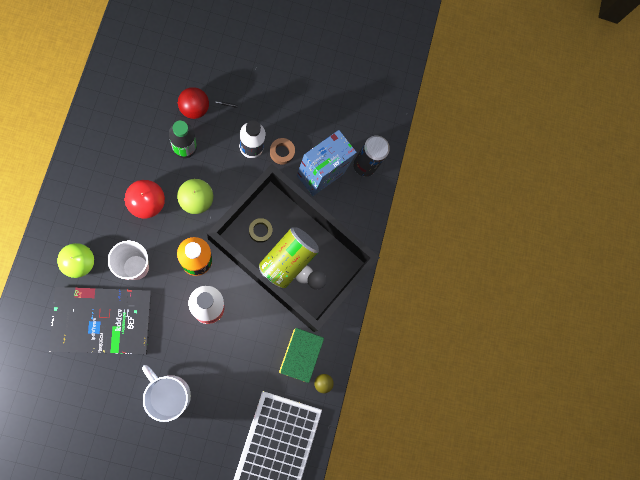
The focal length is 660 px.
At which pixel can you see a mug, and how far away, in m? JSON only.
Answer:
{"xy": [165, 396], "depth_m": 1.332}

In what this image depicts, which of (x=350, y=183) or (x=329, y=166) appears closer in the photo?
(x=329, y=166)

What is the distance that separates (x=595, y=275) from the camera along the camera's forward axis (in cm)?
218.0

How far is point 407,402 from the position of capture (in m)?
2.024

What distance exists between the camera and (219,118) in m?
1.454

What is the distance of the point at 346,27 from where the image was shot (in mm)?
1533

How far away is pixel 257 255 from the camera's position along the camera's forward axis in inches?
55.44

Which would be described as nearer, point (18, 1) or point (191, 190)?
point (191, 190)

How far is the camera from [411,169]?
2.161m

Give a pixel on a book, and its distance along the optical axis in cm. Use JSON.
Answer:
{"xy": [100, 320], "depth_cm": 132.8}

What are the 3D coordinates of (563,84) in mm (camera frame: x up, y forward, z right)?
(543, 2291, 850)

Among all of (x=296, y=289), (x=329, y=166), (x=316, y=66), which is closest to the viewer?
(x=329, y=166)

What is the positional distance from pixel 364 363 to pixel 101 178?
1.012 m

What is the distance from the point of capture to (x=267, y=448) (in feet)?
4.364

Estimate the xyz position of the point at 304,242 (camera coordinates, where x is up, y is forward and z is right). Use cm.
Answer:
(-0.5, 129.4, -3.1)

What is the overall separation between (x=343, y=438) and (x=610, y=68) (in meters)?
1.581

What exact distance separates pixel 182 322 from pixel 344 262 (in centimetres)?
36.7

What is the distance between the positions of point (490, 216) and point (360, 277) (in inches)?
37.66

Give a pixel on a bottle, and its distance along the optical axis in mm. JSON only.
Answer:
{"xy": [206, 304], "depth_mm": 1185}

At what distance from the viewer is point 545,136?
7.369 feet
